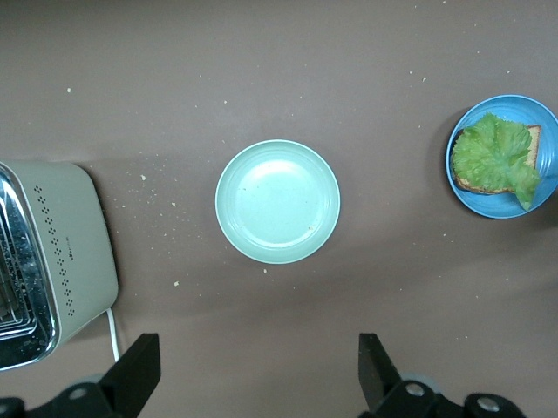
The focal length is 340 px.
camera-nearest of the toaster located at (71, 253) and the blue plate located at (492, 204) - the toaster
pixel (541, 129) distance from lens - 0.55 m
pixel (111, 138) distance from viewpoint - 0.54 m
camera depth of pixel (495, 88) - 0.55 m
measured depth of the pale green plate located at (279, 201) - 0.56 m
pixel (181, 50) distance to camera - 0.53 m
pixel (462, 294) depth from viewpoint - 0.59 m
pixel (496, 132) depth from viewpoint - 0.53 m
